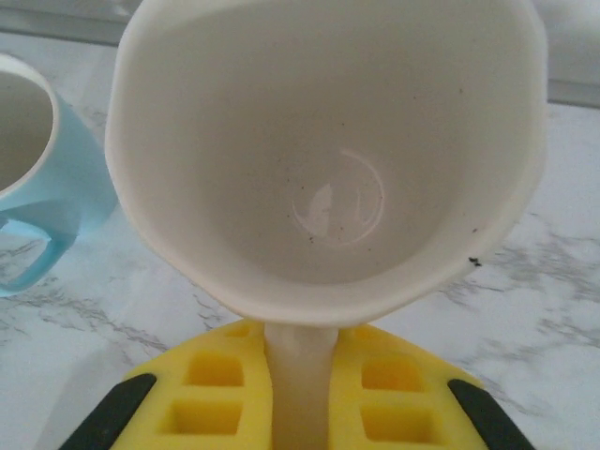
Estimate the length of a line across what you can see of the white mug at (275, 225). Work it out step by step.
True size ≈ 6.4 cm
Endpoints: (135, 225), (513, 225)
Apparent size = 513 − 135 = 378 px
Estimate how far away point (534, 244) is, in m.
0.291
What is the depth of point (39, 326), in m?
0.244
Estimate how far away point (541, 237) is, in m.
0.293
